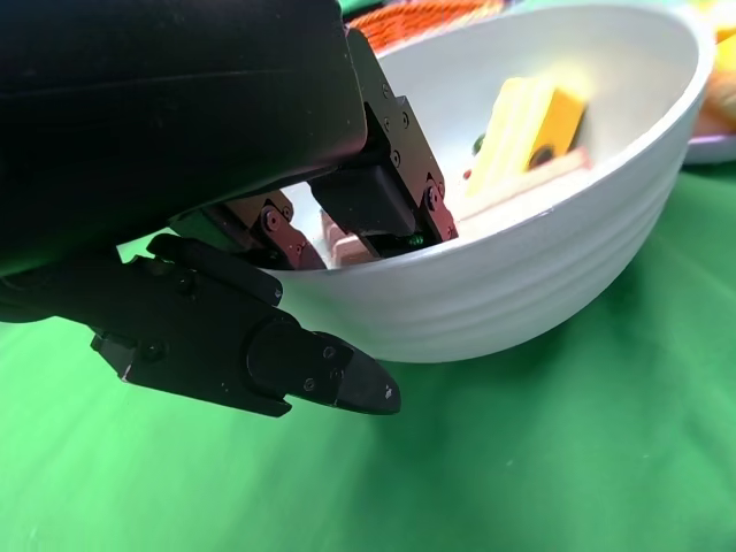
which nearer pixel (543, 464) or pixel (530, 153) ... Pixel (543, 464).
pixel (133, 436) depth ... 23.0 cm.
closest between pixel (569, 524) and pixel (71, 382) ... Pixel (569, 524).
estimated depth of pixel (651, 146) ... 12.2 cm.
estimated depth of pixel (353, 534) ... 16.0 cm.
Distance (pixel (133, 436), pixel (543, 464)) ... 19.8 cm.
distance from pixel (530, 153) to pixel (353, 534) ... 17.5 cm.
